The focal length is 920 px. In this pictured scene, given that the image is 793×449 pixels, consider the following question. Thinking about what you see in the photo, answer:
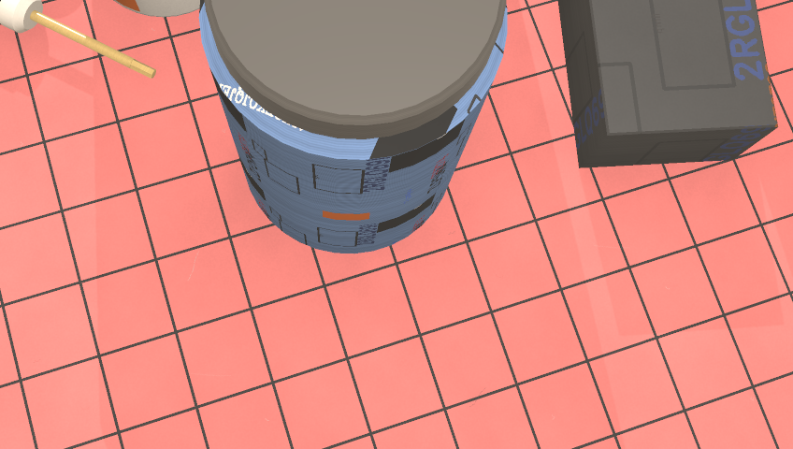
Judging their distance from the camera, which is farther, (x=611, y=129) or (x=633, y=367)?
(x=633, y=367)

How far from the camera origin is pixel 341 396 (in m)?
0.368

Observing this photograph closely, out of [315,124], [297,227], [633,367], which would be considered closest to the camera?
[315,124]

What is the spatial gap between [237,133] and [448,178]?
0.085 meters

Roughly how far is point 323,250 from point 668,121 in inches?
5.73

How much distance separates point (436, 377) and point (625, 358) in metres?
0.079

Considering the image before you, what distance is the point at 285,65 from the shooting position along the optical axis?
0.238 m

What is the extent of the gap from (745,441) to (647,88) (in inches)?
5.86

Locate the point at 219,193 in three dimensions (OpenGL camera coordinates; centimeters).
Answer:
(-7.4, 1.3, -38.5)

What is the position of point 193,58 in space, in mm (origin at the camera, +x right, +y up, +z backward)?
(-88, 72, -398)

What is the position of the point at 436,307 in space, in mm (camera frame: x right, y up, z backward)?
(16, -34, -379)

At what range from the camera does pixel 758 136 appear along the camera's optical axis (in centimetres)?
37.1

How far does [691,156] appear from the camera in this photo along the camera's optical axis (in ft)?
1.288

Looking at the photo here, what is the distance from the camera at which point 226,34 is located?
0.782 feet

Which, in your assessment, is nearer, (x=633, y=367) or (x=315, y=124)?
(x=315, y=124)

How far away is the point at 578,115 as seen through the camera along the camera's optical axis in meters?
0.393

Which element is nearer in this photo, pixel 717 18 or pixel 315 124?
pixel 315 124

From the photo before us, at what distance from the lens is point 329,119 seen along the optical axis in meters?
0.236

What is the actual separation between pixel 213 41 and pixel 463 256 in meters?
0.165

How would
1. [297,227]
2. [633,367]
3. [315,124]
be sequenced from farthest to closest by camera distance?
1. [633,367]
2. [297,227]
3. [315,124]

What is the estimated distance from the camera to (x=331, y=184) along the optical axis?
279 millimetres

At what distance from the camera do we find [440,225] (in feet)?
1.272

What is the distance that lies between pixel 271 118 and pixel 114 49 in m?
0.164
